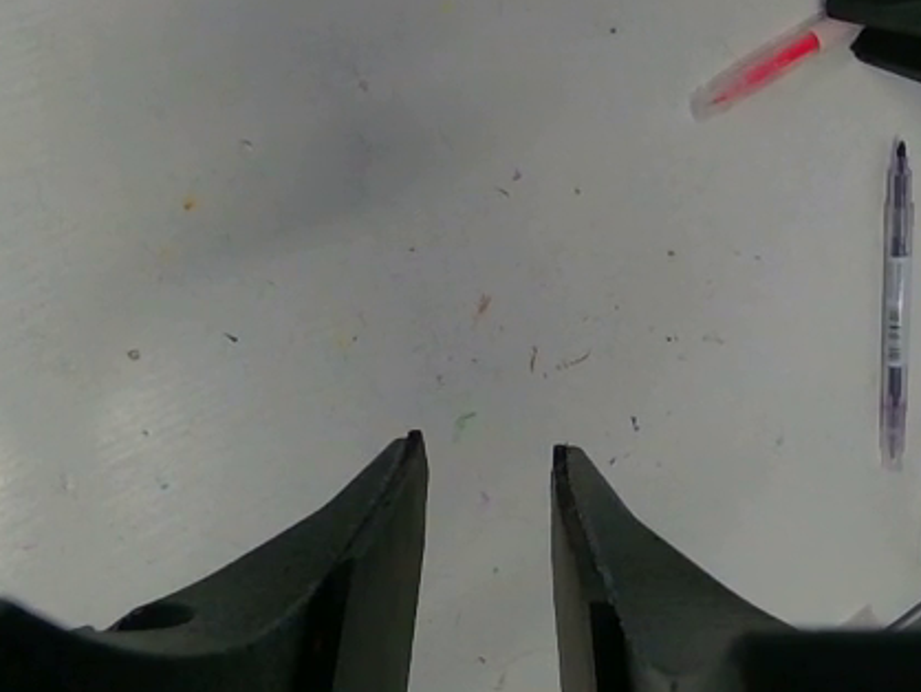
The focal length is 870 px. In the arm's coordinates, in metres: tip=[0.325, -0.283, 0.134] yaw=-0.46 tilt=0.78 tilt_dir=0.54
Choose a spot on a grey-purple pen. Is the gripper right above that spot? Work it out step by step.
Grey-purple pen: pixel (902, 177)
Going straight down, the gripper lands at: (310, 327)
Gap right in the image ≈ 0.237 m
Gap up in the image ≈ 0.040 m
Image right, in the arm's axes = (cos(yaw), sin(yaw)) = (cos(-0.46), sin(-0.46)) = (0.896, -0.444)
Image up, in the arm's axes = (-sin(yaw), cos(yaw)) = (0.444, 0.896)
Move = gap right × image right + gap up × image up = 0.237 × (0.896, -0.444) + 0.040 × (0.444, 0.896) = (0.230, -0.069) m
New position = tip + move = (0.325, -0.283) + (0.230, -0.069) = (0.555, -0.352) m
Length of the move = √(0.230² + (-0.069)²) = 0.240 m
Lined up (within 0.02 m)? 0.240 ≥ 0.02, so no
